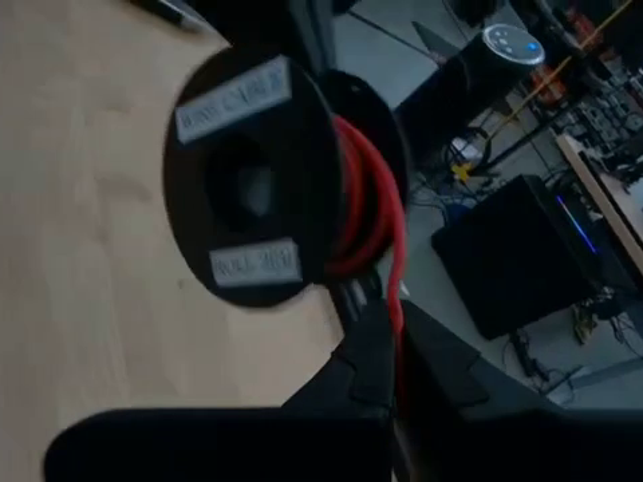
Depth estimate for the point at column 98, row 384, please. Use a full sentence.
The camera's distance to the point at column 98, row 384 comes out to 0.30 m.
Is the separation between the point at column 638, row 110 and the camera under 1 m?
No
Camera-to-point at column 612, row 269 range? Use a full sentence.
The point at column 612, row 269 appears at a camera distance of 2.05 m.
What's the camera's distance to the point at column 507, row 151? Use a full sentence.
The photo places the point at column 507, row 151 at a depth of 2.79 m.
